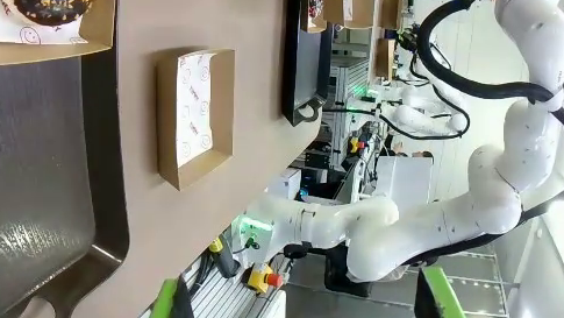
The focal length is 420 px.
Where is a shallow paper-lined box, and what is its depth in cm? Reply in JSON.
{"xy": [191, 160], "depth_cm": 50.2}
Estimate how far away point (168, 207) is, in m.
0.471
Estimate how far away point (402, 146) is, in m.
3.626
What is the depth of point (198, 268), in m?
0.872
